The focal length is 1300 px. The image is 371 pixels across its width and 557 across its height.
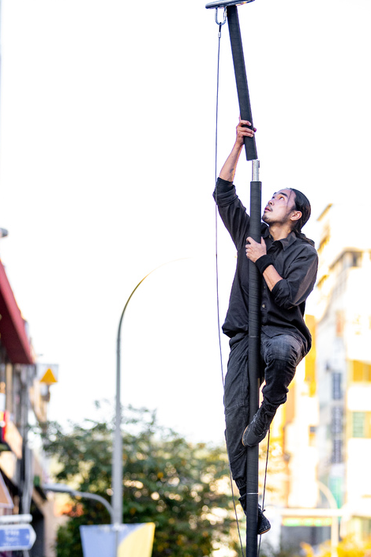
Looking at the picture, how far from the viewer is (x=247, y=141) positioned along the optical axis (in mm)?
6821

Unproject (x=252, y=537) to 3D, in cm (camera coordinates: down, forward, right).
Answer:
(132, 661, 34)

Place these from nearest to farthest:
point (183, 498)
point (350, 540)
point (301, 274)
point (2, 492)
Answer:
point (301, 274), point (2, 492), point (183, 498), point (350, 540)

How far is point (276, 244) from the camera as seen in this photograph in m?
6.78

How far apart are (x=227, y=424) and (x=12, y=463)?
32.6 meters

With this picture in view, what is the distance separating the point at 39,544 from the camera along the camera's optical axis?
54.4 m

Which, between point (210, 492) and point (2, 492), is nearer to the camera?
point (2, 492)

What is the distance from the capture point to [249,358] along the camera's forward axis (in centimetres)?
654

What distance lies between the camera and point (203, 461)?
3635 centimetres

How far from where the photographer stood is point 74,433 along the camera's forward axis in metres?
37.5

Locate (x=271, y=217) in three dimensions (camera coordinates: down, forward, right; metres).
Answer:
(-0.32, 6.82, 0.45)

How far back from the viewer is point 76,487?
37467 mm

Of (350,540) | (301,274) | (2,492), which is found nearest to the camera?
(301,274)

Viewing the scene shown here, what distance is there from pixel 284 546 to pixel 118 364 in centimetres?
5056

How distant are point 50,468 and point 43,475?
11.4 meters

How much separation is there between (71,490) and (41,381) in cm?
503

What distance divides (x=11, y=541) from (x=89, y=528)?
1431mm

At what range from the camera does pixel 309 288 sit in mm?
6592

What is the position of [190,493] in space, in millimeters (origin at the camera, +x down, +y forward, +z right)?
(5981, 36086, 142)

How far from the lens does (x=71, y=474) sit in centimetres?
3701

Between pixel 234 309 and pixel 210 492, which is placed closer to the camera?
pixel 234 309

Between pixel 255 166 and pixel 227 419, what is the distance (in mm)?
1312

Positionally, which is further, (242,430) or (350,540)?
(350,540)
